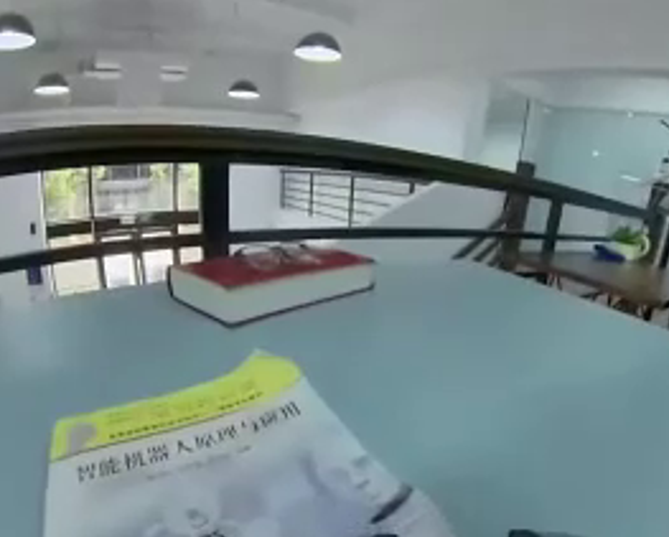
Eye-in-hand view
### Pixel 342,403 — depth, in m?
0.32 m

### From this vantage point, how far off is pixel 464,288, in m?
0.69 m

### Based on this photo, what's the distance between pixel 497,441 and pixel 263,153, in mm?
795 mm

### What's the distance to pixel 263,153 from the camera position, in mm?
891 mm

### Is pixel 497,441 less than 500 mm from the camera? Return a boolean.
True

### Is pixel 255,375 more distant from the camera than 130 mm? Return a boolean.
True

